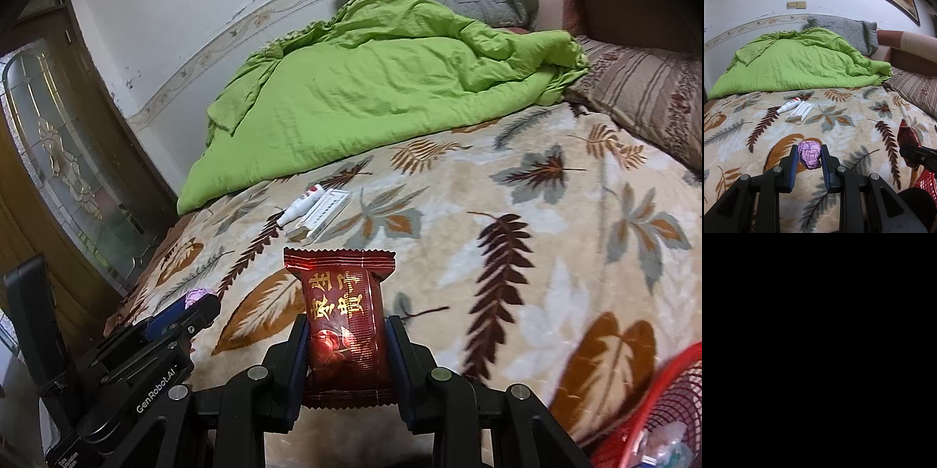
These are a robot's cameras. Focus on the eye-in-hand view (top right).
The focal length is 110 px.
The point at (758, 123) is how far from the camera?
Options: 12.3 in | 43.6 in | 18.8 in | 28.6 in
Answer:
12.3 in
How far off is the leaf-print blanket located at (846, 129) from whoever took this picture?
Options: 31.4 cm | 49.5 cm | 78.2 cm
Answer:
31.4 cm
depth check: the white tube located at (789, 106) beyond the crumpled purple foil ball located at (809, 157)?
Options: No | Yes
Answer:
Yes
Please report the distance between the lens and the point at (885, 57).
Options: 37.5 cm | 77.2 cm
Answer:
77.2 cm
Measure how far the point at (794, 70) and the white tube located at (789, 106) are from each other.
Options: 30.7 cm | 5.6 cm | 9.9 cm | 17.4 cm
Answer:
30.7 cm
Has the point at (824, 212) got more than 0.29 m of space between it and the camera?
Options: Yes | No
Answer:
No
